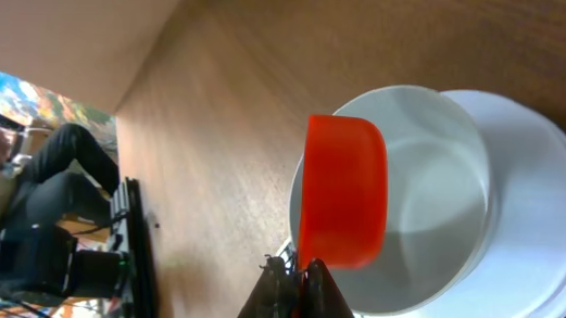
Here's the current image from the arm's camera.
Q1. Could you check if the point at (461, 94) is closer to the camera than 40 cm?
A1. yes

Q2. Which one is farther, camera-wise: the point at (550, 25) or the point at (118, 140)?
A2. point at (118, 140)

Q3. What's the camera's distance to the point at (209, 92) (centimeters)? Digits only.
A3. 56.4

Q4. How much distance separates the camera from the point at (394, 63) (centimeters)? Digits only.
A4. 30.4

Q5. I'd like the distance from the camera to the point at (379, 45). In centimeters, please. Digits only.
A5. 32.4

